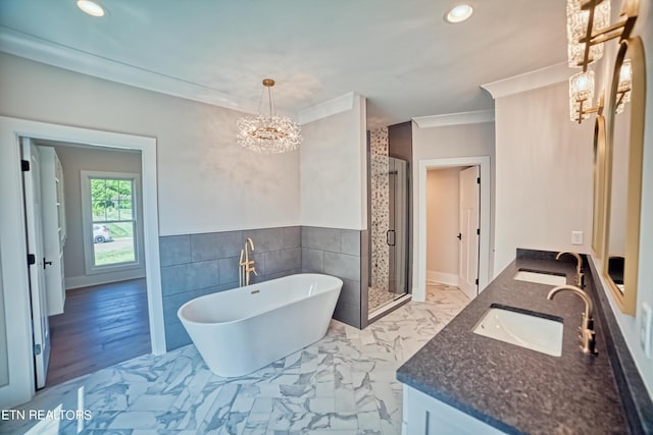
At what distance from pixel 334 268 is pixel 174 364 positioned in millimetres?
1907

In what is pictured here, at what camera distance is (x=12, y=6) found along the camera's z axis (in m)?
1.66

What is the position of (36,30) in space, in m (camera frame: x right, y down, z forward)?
(-2.01, -1.30, 1.87)

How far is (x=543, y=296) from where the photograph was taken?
5.22 feet

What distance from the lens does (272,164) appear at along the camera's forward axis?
3.51 metres

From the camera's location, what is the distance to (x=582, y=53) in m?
1.22

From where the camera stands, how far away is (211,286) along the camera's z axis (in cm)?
301

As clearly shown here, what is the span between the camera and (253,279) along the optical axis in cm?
336

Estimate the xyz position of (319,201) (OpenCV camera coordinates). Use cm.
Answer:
(-9, -22, 357)

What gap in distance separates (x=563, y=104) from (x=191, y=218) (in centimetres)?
368

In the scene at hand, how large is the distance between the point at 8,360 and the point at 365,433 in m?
2.65

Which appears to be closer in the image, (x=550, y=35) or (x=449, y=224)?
(x=550, y=35)

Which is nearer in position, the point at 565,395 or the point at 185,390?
the point at 565,395

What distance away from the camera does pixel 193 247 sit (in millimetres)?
2879

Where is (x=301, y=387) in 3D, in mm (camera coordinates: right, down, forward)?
(-203, 1384, 2203)

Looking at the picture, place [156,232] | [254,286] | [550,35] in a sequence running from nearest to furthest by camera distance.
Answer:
[550,35], [156,232], [254,286]

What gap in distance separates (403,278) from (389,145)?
7.09 ft

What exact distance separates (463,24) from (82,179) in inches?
246

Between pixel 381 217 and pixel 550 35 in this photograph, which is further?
pixel 381 217

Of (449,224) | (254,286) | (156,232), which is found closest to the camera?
(156,232)

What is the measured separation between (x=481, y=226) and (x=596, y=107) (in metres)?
2.30

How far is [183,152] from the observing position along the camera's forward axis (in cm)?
280

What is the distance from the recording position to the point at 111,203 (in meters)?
5.43
